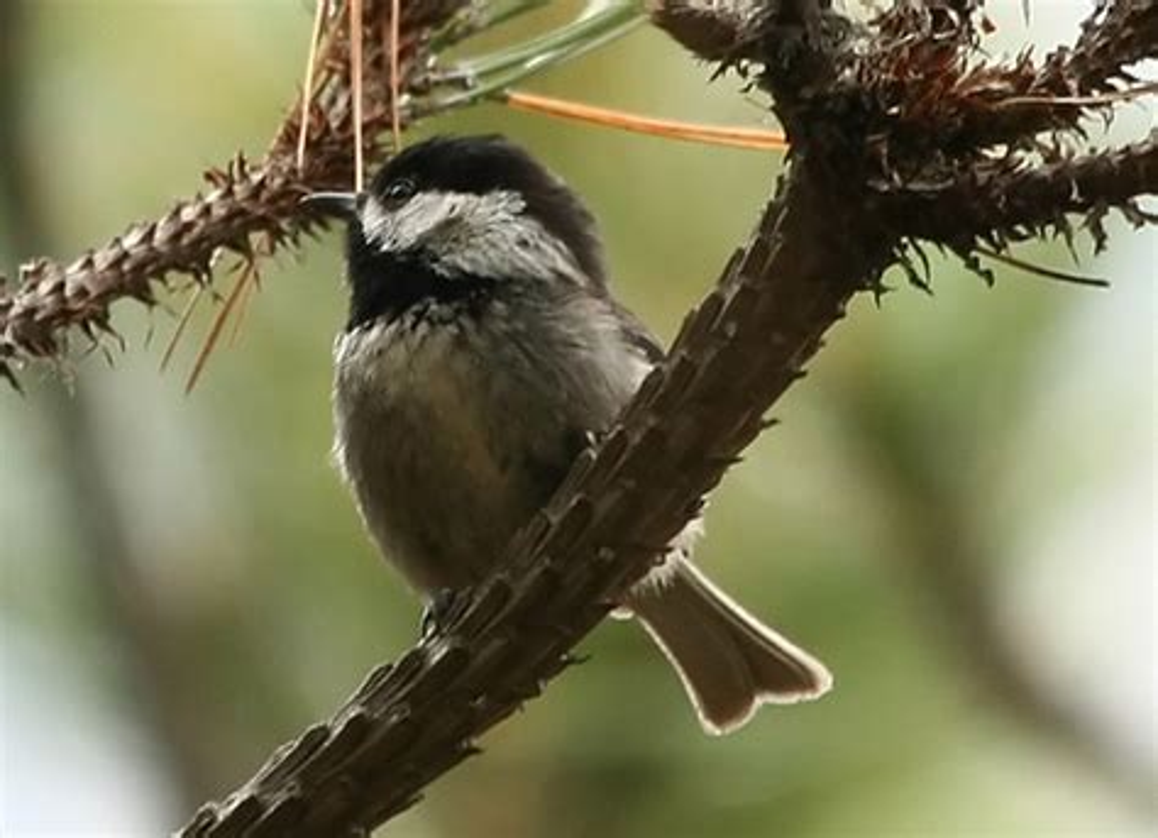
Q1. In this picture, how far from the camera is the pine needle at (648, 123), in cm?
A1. about 37.8cm

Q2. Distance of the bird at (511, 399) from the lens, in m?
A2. about 0.447m

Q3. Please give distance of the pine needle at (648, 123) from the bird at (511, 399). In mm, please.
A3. about 78mm

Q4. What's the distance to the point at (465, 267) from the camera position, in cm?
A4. about 47.4cm

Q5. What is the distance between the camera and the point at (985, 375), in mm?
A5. about 437mm

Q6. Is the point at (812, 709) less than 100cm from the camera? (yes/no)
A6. yes

